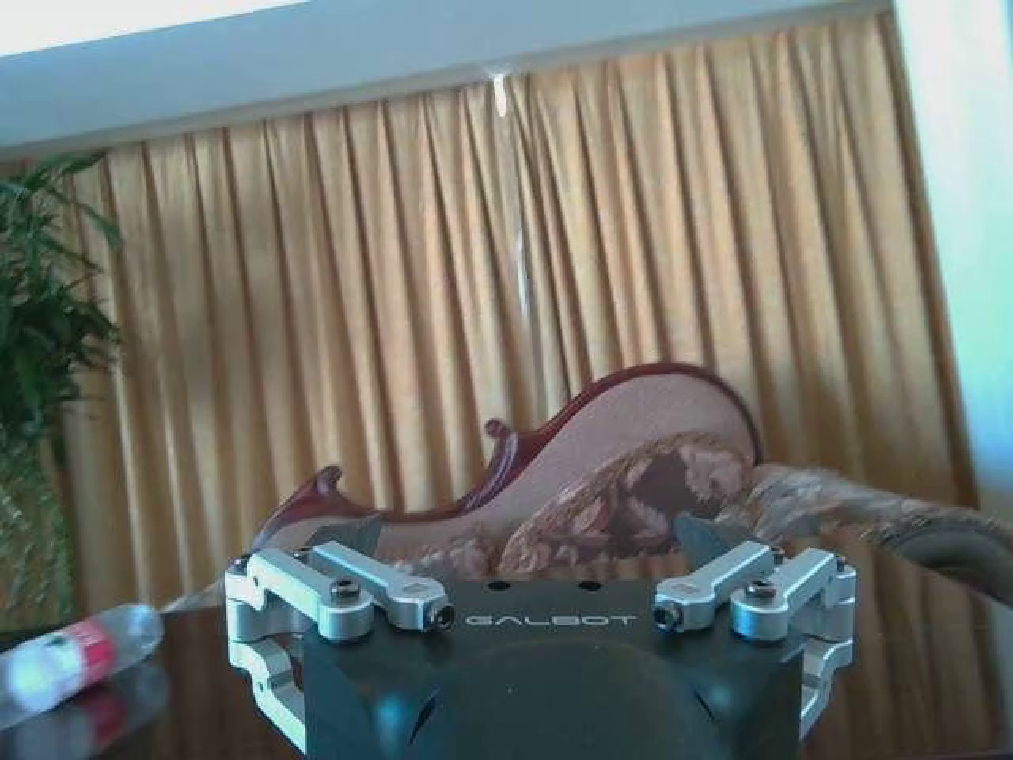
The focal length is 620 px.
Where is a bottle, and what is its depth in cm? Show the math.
Pixel: (48, 668)
Opposite edges: (68, 627), (95, 681)
Size in pixels = √((95 − 68)² + (681 − 627)²) = 60 px
Physical size ≈ 5.8 cm
Depth = focal length × physical size / size in pixels = 620 × 5.8 / 60 = 59.9 cm
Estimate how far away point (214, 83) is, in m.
2.20
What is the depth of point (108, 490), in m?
2.63
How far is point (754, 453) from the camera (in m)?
1.89
